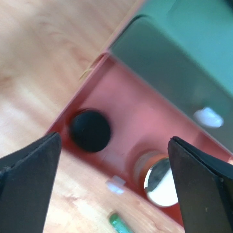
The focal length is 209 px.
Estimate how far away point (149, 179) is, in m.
0.215
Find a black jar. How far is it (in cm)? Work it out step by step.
Pixel: (90, 130)
Endpoints: (76, 115), (106, 145)
Size in pixels = √((106 − 76)² + (145 − 115)²) = 42 px
Actual size ≈ 4.7 cm
Distance = focal length × actual size ÷ size in pixels = 209 × 4.7 ÷ 42 = 23.4 cm
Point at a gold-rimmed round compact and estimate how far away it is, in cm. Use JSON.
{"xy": [160, 177], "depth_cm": 21.5}
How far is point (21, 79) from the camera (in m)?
0.290
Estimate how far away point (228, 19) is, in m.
0.128
